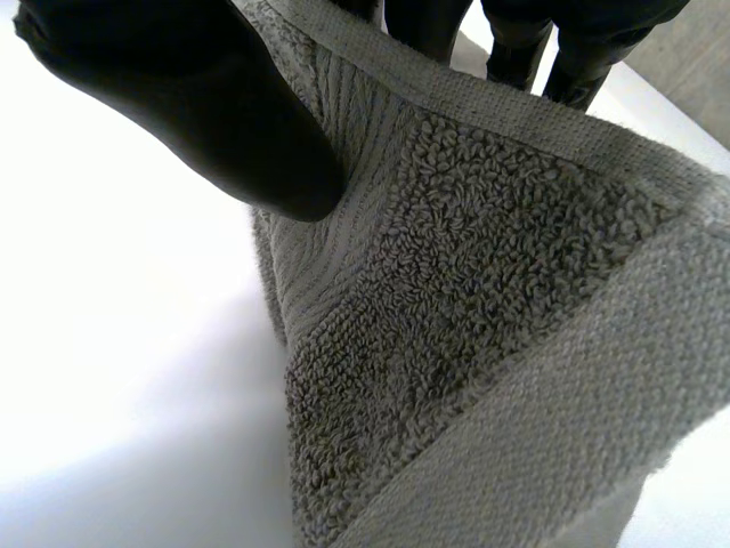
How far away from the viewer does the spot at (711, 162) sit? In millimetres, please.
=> 523 mm.
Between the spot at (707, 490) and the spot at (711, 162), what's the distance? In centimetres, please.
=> 42.3 cm.
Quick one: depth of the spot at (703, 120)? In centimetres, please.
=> 58.2 cm.
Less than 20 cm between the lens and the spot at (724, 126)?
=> No.
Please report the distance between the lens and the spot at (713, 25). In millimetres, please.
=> 561 mm.
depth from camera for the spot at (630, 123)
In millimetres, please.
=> 509 mm.
